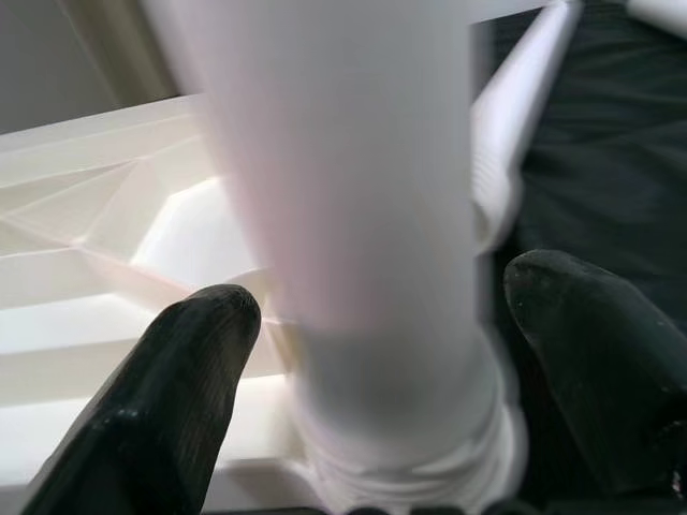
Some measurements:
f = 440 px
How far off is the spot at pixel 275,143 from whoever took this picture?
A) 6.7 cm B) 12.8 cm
A
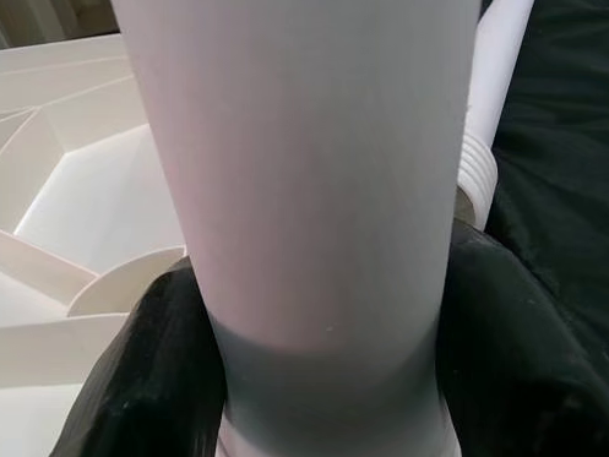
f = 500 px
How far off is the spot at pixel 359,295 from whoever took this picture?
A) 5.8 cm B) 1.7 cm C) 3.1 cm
A
